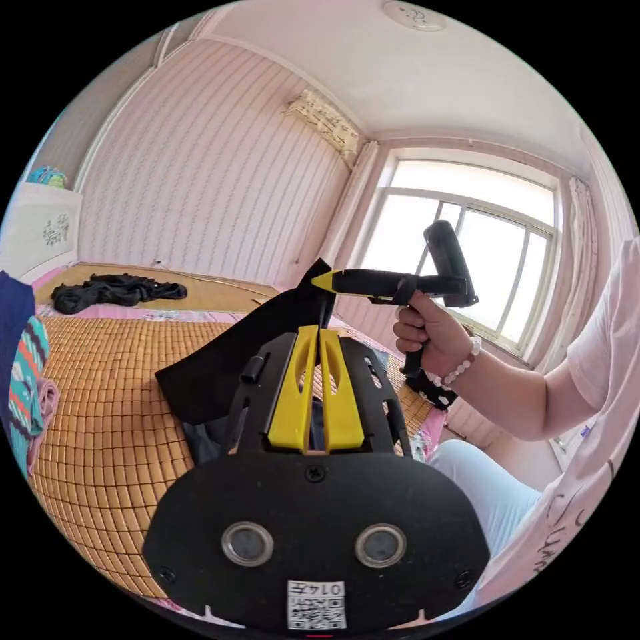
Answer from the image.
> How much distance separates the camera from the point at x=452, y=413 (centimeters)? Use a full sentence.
In this image, the depth of the point at x=452, y=413 is roughly 153 cm.
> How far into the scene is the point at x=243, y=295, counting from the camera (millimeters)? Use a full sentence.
The distance from the camera to the point at x=243, y=295 is 1440 mm.
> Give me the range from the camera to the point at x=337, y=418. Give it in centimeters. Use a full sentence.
The range from the camera to the point at x=337, y=418 is 7 cm.
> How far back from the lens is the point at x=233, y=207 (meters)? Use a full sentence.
Looking through the camera, the point at x=233, y=207 is about 1.54 m away.
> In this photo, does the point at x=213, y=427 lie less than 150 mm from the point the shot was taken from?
No.
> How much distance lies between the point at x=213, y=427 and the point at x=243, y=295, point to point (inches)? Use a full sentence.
Measured point to point, the point at x=213, y=427 and the point at x=243, y=295 are 50 in apart.
